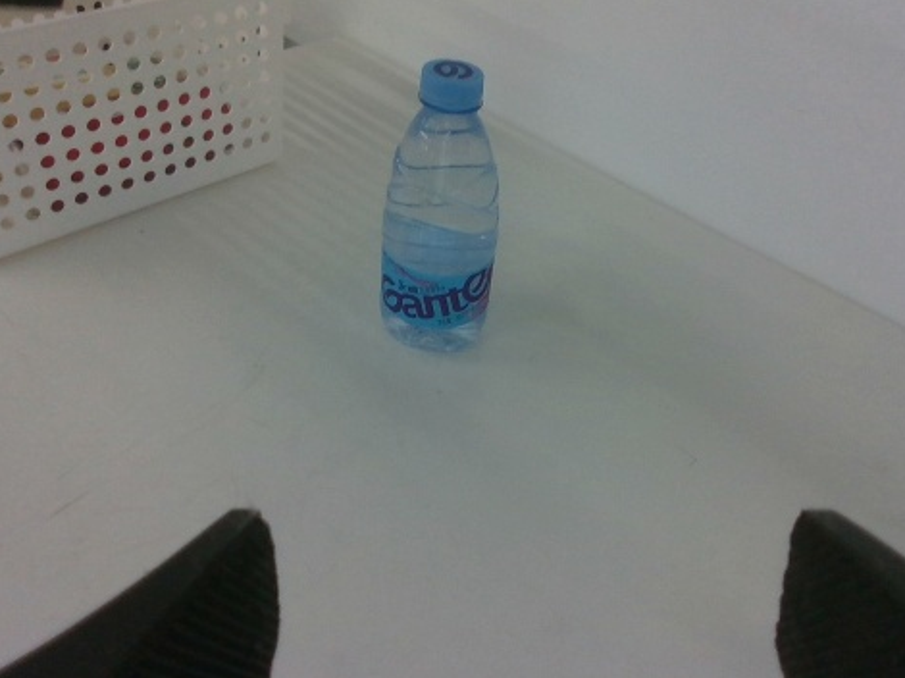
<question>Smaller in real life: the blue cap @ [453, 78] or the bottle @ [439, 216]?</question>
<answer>The blue cap.</answer>
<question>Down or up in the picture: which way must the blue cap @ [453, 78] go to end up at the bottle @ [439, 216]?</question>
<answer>Down.</answer>
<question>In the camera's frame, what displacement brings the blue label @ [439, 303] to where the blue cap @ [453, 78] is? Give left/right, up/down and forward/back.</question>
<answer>Right 1.0 centimeters, up 10.5 centimeters and back 6.9 centimeters.</answer>
